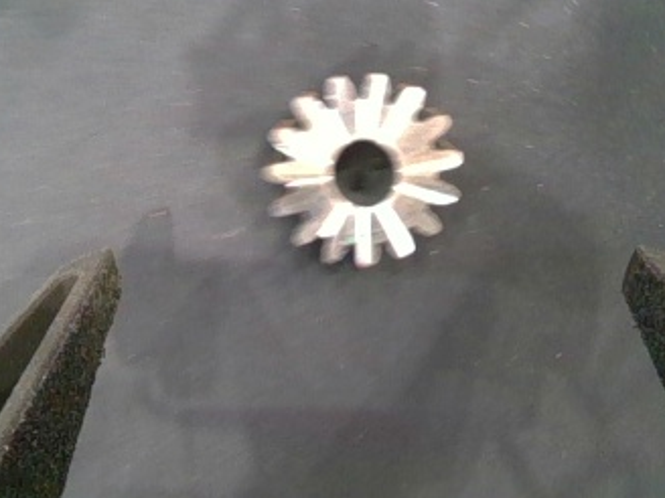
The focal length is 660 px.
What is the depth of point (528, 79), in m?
0.162
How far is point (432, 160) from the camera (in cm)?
14.7
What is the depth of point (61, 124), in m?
0.172
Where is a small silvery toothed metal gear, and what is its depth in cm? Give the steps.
Location: (357, 175)
Edge pixels: (354, 251), (373, 74)
Span in the image = sqrt((373 - 354)^2 + (251 - 74)^2) = 178 px
Real span: about 4.0 cm
Depth = focal length * real span / span in the image = 660 * 4.0 / 178 = 14.8 cm
